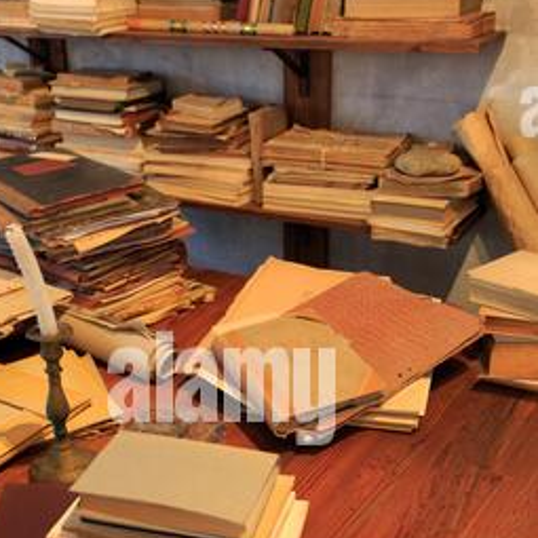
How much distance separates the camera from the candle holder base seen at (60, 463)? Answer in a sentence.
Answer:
The scene depth at the candle holder base seen at (60, 463) is 1.42 m.
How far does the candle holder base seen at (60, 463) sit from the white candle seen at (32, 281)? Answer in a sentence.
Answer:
The actual distance between the white candle seen at (32, 281) and the candle holder base seen at (60, 463) is close to 0.21 m.
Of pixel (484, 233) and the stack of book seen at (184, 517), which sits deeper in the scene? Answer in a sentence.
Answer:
Seen from the camera, of pixel (484, 233) and the stack of book seen at (184, 517) the further one is pixel (484, 233).
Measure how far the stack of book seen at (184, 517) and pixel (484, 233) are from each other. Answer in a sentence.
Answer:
The actual distance between the stack of book seen at (184, 517) and pixel (484, 233) is close to 1.07 m.
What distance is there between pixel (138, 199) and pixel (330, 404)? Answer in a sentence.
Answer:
The distance of pixel (138, 199) from pixel (330, 404) is about 0.52 m.
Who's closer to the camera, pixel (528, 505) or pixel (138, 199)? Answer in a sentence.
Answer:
Comparing pixel (528, 505) with pixel (138, 199), the nearer to the camera is pixel (528, 505).
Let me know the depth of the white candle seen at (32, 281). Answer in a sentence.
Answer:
The estimated depth of the white candle seen at (32, 281) from the camera is 1.32 m.
